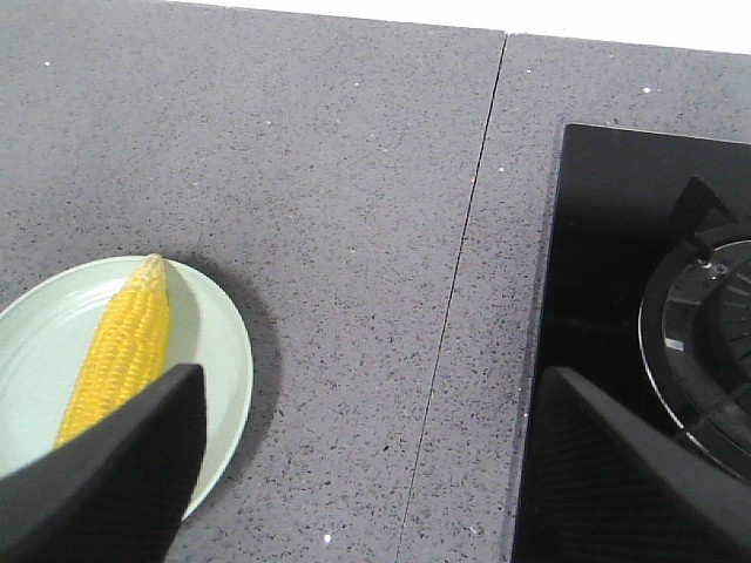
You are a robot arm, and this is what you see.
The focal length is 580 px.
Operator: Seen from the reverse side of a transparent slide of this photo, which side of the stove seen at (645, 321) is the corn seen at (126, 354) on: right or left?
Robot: Right.
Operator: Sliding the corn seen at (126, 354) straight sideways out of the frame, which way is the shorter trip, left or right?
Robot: Left.
